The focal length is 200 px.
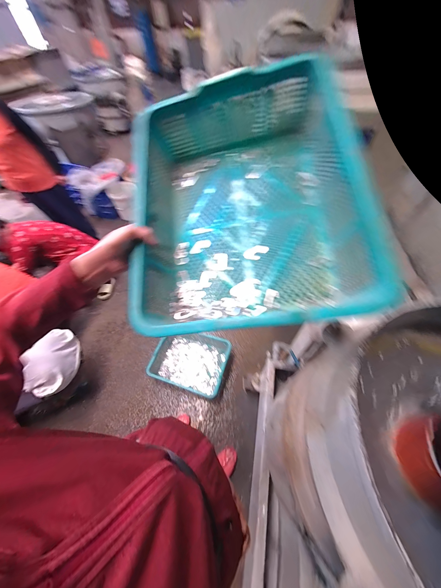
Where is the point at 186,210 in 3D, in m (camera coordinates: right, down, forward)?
(-0.084, -0.203, 0.493)

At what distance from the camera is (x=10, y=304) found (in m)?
0.29

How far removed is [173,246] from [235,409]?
1187mm

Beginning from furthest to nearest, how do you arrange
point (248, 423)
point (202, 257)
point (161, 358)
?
point (161, 358), point (248, 423), point (202, 257)

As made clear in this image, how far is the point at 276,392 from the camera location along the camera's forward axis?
2.883ft

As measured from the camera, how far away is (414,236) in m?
1.44

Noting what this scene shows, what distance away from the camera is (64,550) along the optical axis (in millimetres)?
148

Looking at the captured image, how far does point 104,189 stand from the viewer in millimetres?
2345

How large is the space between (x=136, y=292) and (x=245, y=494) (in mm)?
1231

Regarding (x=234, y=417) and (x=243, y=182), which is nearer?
(x=243, y=182)

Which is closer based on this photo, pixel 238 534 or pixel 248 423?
pixel 238 534

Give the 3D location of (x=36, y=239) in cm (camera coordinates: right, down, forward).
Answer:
(-132.9, -39.0, 146.0)

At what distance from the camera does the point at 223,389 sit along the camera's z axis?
1.33 m

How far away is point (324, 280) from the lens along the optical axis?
1.244 ft

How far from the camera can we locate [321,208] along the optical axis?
0.42m

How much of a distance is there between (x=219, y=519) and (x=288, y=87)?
814mm

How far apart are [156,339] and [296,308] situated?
140.2cm

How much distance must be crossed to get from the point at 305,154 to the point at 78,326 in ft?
6.59

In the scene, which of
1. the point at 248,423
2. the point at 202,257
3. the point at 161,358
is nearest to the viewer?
the point at 202,257

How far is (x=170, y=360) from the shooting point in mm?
1456

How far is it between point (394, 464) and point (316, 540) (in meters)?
0.22

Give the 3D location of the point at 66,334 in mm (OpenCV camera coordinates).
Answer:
(-918, 240, 1205)

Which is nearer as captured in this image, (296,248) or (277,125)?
(296,248)
